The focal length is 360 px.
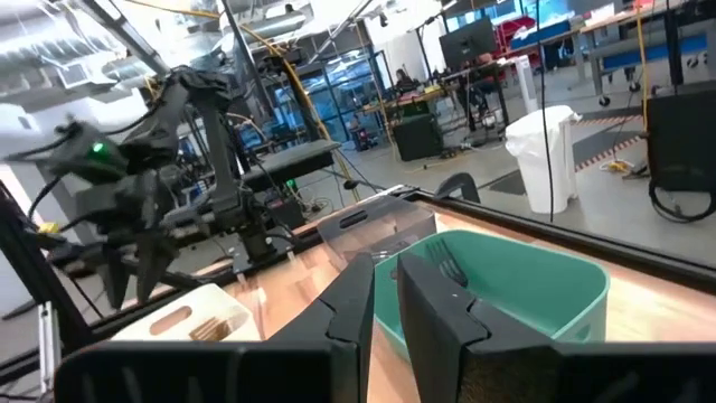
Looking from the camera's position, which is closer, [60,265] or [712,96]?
[60,265]

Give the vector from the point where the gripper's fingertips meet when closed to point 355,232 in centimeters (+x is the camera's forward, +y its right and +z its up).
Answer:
(56.0, -1.0, -3.3)

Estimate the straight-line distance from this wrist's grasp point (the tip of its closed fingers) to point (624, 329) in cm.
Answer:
31.4

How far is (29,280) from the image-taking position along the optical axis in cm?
61.5

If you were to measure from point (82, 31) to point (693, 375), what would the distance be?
4.937 meters

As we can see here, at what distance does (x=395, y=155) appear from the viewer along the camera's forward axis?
5.406 meters

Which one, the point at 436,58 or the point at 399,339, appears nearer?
the point at 399,339

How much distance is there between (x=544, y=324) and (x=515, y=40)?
17.709 ft

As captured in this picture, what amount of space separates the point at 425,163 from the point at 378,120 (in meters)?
1.163

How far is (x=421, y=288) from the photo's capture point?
8.3 centimetres

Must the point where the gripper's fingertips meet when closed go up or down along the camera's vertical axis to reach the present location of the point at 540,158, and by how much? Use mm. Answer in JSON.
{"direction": "up", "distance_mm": 311}

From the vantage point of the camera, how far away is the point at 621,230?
6.526 feet

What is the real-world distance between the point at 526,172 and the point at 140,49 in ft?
12.184

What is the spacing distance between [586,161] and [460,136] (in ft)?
7.784

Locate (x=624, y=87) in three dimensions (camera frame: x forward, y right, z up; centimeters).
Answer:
(468.6, 352.3, 151.4)

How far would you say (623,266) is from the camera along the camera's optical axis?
0.387 metres

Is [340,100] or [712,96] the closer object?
[712,96]

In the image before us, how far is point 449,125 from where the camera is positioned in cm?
540.3

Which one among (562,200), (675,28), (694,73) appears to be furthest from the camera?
(694,73)

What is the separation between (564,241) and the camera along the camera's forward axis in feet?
1.510

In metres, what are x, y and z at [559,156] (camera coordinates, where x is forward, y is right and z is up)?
(2.313, 1.315, 0.306)

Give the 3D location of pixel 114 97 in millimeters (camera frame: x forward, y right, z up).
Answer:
(4616, -3080, 1360)

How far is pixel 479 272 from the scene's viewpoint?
15.88 inches

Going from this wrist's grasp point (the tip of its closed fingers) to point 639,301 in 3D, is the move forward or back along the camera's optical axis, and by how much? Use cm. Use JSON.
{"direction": "forward", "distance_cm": 22.6}

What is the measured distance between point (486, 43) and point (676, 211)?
300.7cm

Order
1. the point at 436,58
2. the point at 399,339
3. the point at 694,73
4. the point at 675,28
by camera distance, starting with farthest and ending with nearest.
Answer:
1. the point at 436,58
2. the point at 694,73
3. the point at 675,28
4. the point at 399,339

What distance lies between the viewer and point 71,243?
0.449 m
